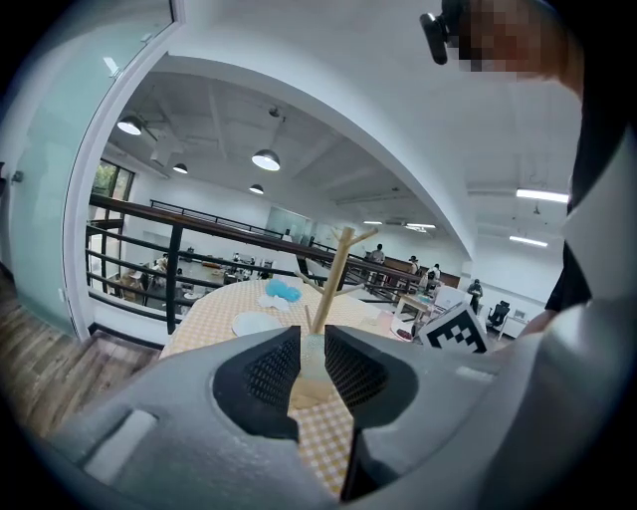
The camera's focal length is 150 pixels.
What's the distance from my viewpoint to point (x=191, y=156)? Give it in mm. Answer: 4031mm.
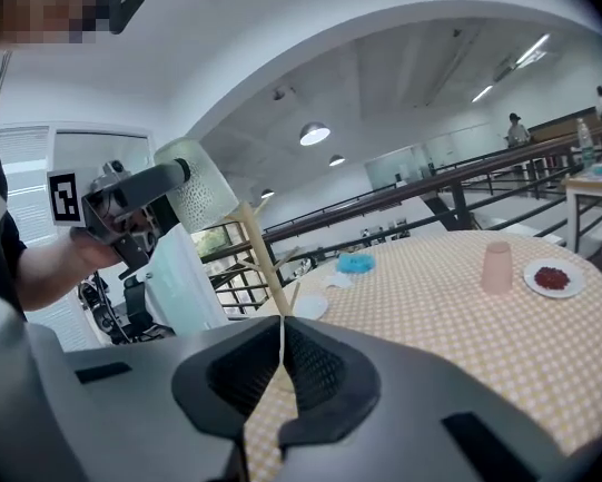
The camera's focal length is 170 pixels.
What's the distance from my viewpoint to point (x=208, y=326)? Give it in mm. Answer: 1396mm.
